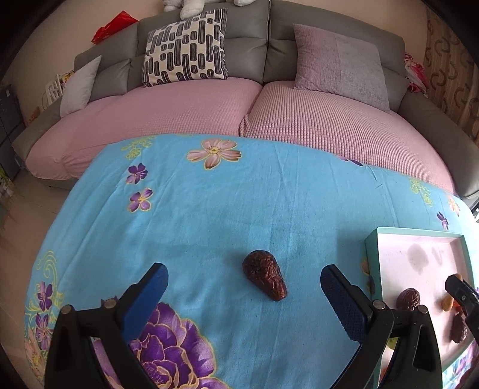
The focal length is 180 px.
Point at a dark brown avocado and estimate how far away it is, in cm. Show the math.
Pixel: (265, 279)
Endpoints: (253, 284), (279, 267)
Apparent size = sqrt((279 - 253)^2 + (284 - 267)^2) = 31 px
True size: about 3.0 cm
Distance = focal length * true size / apparent size = 180 * 3.0 / 31 = 17.4 cm
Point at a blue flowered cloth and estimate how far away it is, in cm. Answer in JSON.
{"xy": [227, 209], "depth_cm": 22.6}
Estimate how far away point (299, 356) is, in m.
0.128
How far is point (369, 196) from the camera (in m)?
0.240
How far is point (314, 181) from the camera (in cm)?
25.4
